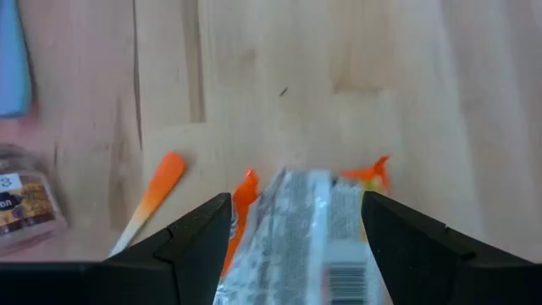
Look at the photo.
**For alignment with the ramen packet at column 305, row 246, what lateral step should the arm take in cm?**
0.6 cm right

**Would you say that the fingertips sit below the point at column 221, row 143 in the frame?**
yes

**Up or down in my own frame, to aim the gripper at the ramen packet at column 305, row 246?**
down

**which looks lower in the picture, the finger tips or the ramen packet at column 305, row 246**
the ramen packet at column 305, row 246

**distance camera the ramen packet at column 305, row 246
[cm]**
~14.3 cm

